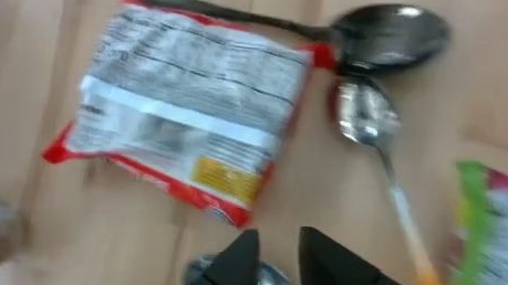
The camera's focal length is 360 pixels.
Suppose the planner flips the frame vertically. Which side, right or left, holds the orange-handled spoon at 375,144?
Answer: right
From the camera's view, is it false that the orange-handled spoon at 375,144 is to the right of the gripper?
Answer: no
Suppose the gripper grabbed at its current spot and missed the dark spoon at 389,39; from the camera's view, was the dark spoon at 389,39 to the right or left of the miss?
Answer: right
